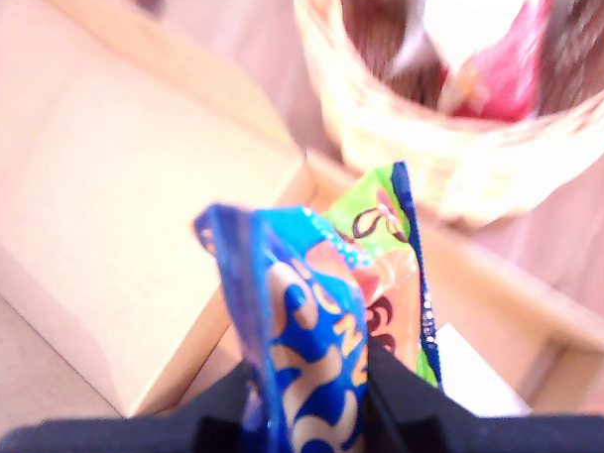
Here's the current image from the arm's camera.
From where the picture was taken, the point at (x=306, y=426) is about 8.1 cm away.
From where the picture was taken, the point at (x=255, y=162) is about 28.9 cm away.
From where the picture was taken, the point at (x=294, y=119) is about 35.6 cm away.
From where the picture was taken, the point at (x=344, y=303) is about 8.3 cm away.
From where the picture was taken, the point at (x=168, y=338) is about 27.5 cm away.
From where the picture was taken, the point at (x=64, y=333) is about 29.2 cm away.
